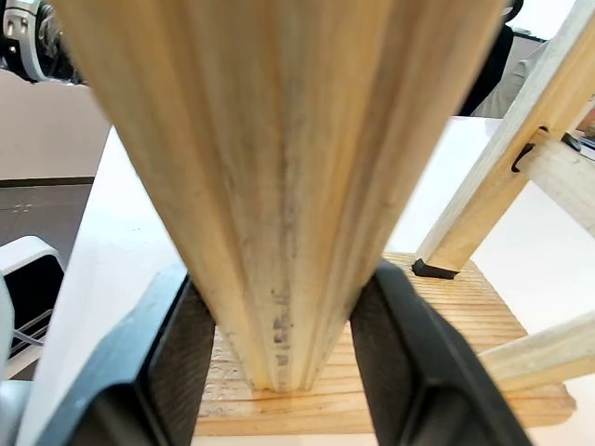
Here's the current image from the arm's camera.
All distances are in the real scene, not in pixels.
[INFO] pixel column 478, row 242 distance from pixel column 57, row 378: 12.0 inches
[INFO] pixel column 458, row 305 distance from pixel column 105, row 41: 10.4 inches
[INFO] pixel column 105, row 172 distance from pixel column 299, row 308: 13.7 inches
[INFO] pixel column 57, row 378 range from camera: 6.5 inches
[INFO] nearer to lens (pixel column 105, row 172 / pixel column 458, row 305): pixel column 458, row 305
